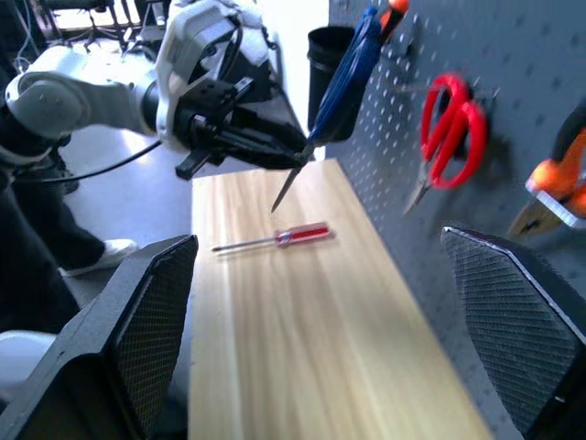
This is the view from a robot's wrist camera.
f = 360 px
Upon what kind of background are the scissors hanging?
A grey pegboard

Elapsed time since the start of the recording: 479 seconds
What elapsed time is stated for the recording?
479 seconds

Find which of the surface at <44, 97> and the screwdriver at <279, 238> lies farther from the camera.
the screwdriver at <279, 238>

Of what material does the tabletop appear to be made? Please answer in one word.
Wood

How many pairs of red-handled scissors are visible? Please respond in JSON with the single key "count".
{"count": 1}

